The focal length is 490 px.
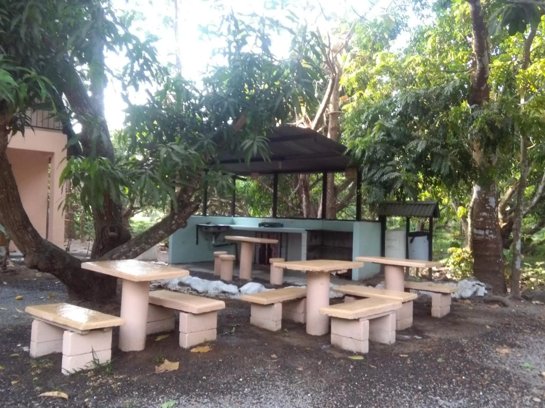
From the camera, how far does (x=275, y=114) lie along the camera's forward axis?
6.03 meters

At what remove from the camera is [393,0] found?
12162 mm

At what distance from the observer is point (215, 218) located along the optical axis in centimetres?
1166

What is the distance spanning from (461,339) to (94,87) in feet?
16.5

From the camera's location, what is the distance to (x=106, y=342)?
391cm

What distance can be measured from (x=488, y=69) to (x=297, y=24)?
336 cm

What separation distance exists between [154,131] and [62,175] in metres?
1.93

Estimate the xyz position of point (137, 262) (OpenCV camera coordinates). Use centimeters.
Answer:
(-141, 61, 514)

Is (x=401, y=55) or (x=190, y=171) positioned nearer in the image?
(x=190, y=171)

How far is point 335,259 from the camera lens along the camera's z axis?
34.1 ft

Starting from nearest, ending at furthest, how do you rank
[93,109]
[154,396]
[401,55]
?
[154,396]
[93,109]
[401,55]

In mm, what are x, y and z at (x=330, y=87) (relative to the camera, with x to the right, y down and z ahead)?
(1509, -3035, 12903)

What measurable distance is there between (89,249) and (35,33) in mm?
9579

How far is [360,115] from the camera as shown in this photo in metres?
9.89

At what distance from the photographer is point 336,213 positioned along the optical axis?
14804mm

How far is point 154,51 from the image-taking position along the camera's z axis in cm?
547

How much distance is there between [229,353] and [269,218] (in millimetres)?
6996

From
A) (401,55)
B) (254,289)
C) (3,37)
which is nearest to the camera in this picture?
(3,37)

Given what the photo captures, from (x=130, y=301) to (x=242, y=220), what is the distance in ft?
23.5

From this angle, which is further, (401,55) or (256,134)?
(401,55)

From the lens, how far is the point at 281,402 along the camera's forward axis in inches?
131

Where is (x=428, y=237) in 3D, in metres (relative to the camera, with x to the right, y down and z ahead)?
(3.05, 0.65, 9.70)

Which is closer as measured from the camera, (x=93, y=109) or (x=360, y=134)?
(x=93, y=109)
